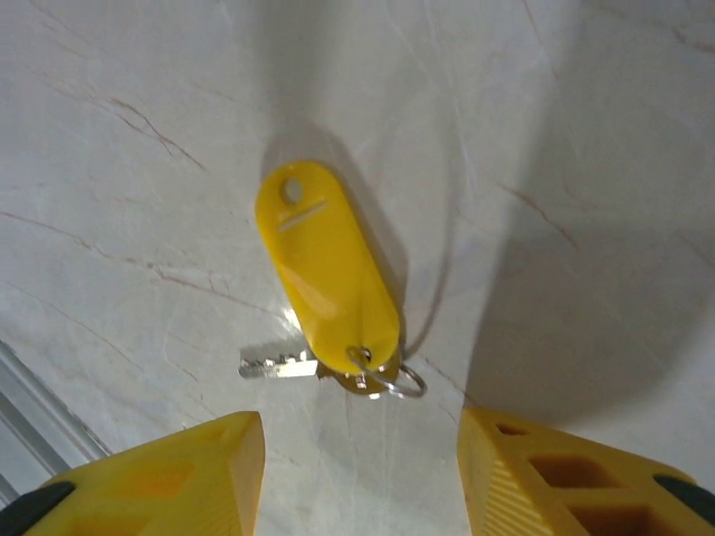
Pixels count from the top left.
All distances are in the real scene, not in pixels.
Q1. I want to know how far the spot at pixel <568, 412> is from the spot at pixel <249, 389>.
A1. 7.3 centimeters

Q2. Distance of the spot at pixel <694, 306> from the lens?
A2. 7.6 centimeters

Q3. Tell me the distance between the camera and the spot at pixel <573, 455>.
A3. 7.1 centimeters

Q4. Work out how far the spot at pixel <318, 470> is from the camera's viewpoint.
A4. 10.9 centimeters

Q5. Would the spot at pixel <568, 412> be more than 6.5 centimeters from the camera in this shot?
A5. yes

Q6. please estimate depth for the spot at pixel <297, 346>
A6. 10.5 centimeters

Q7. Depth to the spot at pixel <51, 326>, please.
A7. 13.3 centimeters

